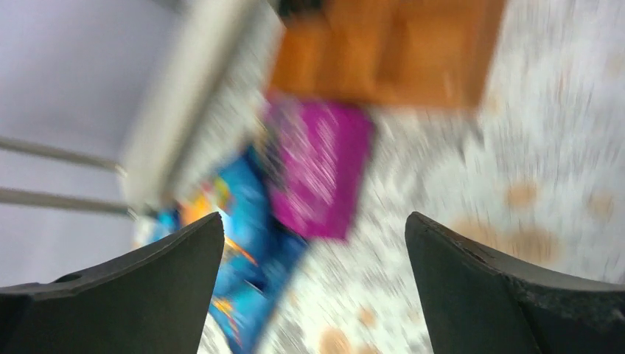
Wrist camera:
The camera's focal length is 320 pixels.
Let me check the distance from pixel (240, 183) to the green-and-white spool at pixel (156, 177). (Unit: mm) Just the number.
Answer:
Not in this picture
Locate a blue bag with one point.
Answer:
(248, 222)
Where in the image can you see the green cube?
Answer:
Not in view
Locate a magenta bag with one point.
Answer:
(320, 166)
